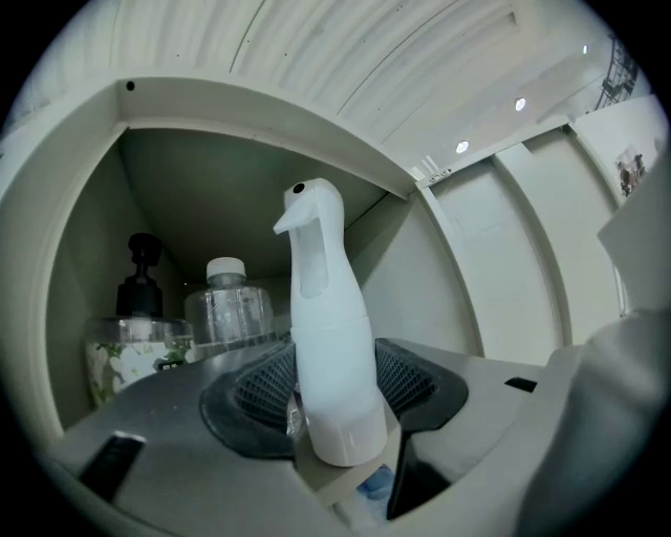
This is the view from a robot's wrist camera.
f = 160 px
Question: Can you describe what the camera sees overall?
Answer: A gripper with black textured fingers is at a white shelf cubby, with a white spray bottle standing between the fingers. Behind it in the cubby are a clear bottle with a white cap and a container with a black pump top. More white panels and a pale ceiling with small lights are visible in the background.

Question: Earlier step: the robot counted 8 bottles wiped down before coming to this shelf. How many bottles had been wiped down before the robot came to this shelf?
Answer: 8 bottles

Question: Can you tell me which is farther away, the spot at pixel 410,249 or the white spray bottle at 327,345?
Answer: spot at pixel 410,249

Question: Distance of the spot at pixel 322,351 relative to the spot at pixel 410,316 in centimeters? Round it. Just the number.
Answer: 15

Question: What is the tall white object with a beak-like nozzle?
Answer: It is a spray bottle.

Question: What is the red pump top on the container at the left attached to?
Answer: The pump top is black, not red; it's on a clear container with a leafy floral pattern.

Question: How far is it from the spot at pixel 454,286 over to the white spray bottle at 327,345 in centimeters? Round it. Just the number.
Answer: 15

